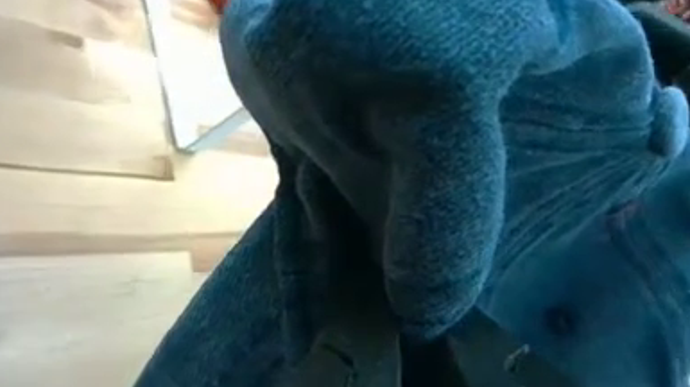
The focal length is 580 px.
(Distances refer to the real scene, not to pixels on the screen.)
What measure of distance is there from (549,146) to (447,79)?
0.115ft

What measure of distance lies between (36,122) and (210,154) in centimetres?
10.9

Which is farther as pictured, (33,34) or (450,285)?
(33,34)

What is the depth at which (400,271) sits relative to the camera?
0.08 meters

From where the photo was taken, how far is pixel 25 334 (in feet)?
0.85

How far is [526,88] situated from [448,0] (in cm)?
2.4

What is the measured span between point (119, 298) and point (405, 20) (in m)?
0.26

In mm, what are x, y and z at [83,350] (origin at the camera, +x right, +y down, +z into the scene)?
(-123, 74, 275)

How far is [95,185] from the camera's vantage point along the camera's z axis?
1.022ft

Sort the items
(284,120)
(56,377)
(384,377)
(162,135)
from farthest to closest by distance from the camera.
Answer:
(162,135) > (56,377) > (284,120) > (384,377)

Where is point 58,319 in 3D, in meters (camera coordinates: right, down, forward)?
(-0.133, 0.059, 0.271)

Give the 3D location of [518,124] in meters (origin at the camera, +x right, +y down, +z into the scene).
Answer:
(0.030, -0.012, 0.099)

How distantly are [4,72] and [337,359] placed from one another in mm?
295

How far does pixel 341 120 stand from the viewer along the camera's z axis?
0.09 meters

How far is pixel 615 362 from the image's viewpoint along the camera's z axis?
0.12m

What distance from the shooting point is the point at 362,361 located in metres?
0.07

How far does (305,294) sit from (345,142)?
0.03m

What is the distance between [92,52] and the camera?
1.124 ft

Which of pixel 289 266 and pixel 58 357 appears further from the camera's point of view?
pixel 58 357

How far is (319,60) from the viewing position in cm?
8.3

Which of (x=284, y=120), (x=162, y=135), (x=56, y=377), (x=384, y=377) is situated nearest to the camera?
(x=384, y=377)

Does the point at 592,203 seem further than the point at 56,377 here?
No

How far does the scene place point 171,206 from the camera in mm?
344
